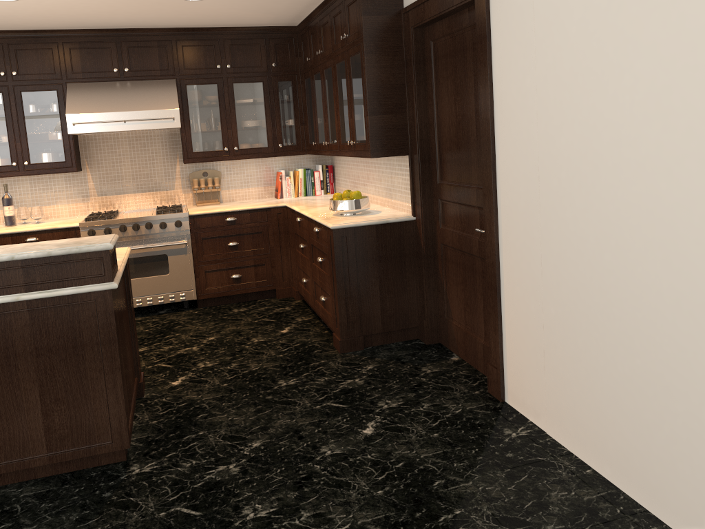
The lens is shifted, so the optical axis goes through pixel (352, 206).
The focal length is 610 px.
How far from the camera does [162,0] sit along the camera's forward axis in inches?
178

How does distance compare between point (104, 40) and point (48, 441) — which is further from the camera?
point (104, 40)

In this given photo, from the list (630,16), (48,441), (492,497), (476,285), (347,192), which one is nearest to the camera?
(630,16)

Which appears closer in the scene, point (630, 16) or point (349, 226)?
point (630, 16)

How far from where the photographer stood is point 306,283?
5.29 metres

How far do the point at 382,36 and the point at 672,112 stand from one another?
2.42 meters

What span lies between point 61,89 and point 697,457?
535cm

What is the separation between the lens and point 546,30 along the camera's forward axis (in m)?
2.66

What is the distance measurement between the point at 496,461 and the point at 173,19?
4313 mm

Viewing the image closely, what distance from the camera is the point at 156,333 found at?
500 cm

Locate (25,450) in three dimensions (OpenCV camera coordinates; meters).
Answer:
(-1.49, 1.11, 2.78)

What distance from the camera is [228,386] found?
150 inches

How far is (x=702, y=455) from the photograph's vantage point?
2064 millimetres

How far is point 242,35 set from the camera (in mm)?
5793

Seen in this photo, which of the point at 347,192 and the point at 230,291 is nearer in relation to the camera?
the point at 347,192

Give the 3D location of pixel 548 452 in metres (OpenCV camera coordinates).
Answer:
(0.90, 1.13, 2.80)

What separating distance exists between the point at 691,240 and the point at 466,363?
2.14 metres

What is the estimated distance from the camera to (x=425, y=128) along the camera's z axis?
4139 millimetres

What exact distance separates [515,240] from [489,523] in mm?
1320

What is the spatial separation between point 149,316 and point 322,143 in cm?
221

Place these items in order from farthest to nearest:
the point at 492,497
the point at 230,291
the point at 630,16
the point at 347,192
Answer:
the point at 230,291 → the point at 347,192 → the point at 492,497 → the point at 630,16

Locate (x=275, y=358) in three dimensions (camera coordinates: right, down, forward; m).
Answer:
(-0.53, 1.05, 4.23)

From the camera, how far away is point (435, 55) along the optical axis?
3972 millimetres
